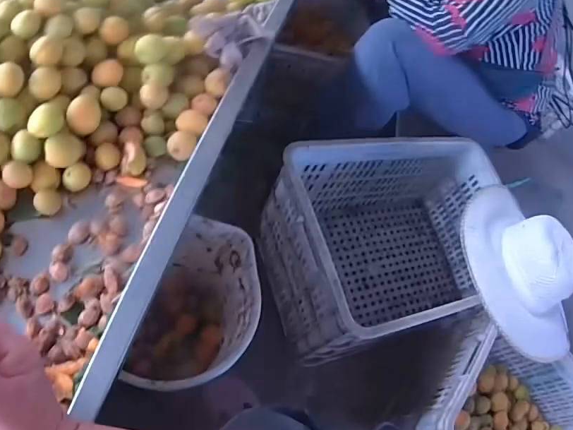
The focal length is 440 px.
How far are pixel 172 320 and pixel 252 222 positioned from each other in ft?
1.061

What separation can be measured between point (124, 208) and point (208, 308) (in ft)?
1.167

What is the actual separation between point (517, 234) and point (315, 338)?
0.474m

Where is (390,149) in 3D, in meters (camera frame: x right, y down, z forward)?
(0.224, -0.142, 0.904)

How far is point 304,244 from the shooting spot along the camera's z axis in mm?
772

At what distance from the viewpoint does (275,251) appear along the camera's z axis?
905 mm

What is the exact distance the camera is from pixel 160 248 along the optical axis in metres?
0.414

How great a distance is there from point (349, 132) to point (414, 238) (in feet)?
1.148

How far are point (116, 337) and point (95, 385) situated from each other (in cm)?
5.0

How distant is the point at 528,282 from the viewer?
0.763m

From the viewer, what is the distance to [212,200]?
107.4cm

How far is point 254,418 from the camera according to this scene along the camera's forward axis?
0.383m

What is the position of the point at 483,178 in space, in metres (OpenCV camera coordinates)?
(0.488, -0.103, 0.991)

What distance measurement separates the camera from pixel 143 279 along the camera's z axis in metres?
0.396

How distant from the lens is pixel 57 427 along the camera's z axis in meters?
0.215

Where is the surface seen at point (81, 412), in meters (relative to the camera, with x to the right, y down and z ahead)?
(-0.173, 0.169, 0.316)

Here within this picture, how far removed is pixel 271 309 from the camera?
927 mm
